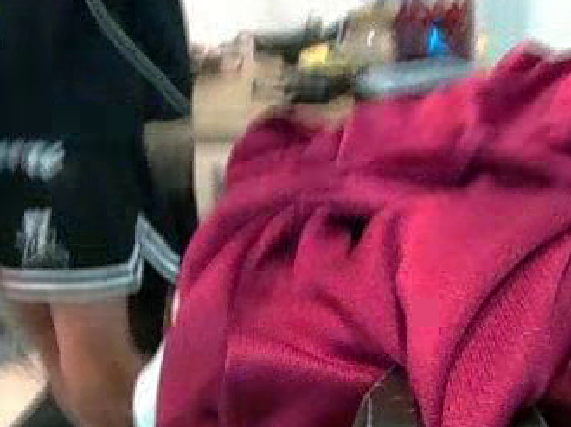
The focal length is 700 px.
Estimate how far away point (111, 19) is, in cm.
85.4
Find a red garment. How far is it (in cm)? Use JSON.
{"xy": [532, 234], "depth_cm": 10.3}
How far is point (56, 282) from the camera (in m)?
0.895
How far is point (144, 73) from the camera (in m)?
0.896
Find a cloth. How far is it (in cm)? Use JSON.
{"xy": [44, 213], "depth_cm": 87.3}
